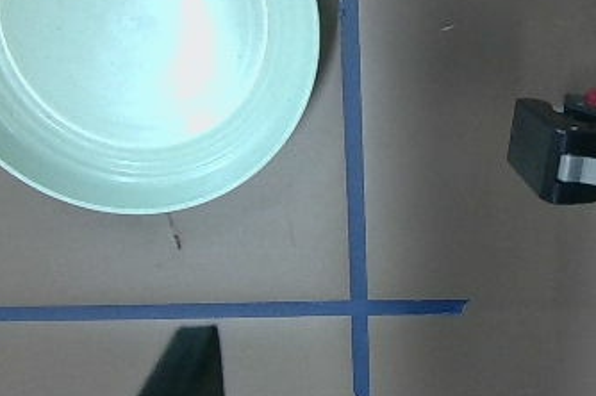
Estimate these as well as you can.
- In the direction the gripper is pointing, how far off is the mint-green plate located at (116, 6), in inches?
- Still 10.9in.
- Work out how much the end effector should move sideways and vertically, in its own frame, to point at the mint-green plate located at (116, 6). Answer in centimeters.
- Shift 16.7cm left and 5.1cm up.
